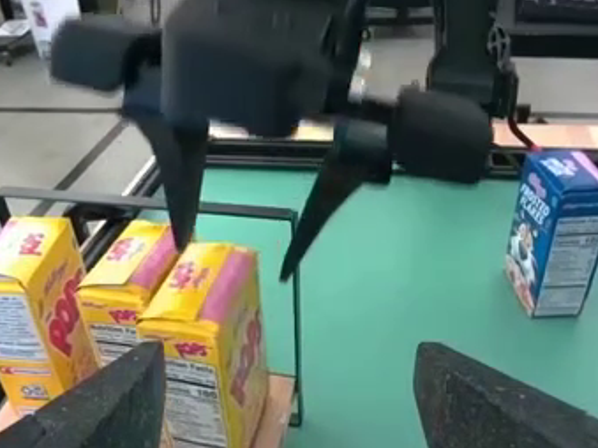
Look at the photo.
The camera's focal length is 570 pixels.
- After a vertical flip of this frame, where would the yellow box near (16, 290) appear: left or right?
(A) right (B) left
- (B)
- Which side edge of the image, right or left, would the blue cereal box near (565, 196) reach first if pushed sideways along the shortest route out?
(A) left (B) right
- (B)
